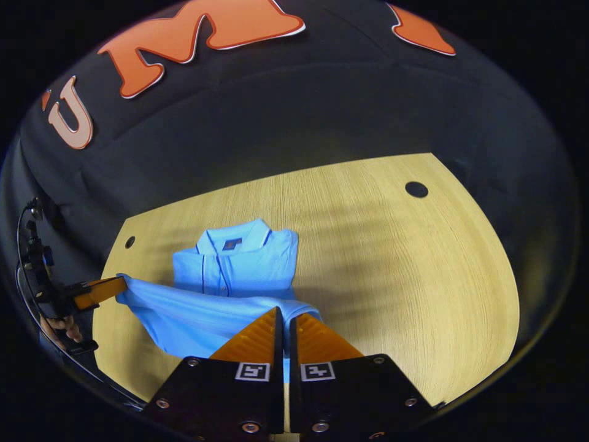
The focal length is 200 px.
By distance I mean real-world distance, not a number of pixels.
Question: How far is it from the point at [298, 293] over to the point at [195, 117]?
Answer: 16.1 inches

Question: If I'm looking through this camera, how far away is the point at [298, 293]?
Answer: 11.1 inches

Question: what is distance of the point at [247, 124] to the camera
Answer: 13.3 inches

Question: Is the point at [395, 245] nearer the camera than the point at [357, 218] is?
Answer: Yes

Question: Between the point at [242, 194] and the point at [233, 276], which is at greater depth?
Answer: The point at [242, 194]

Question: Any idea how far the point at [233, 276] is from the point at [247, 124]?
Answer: 12.9 inches

